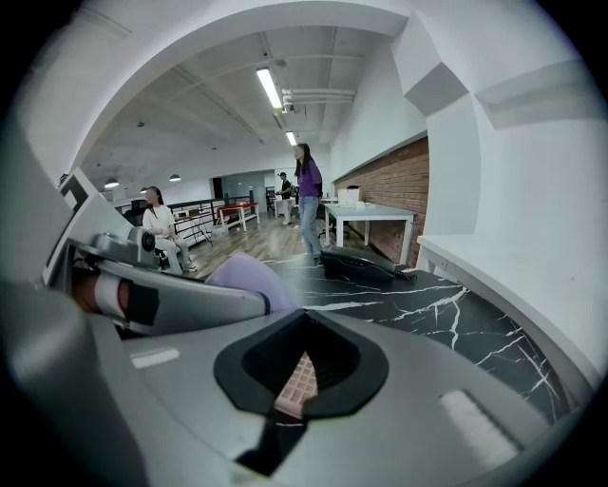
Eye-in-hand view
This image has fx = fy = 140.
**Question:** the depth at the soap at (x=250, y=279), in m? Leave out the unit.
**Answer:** 0.091

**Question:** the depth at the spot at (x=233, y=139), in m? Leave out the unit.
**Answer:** 4.221

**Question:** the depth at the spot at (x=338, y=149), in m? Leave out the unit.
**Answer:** 3.659

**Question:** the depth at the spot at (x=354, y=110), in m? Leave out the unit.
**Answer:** 2.031

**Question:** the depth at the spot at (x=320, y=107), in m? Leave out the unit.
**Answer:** 2.790

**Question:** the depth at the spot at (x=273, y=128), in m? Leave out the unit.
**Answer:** 3.993

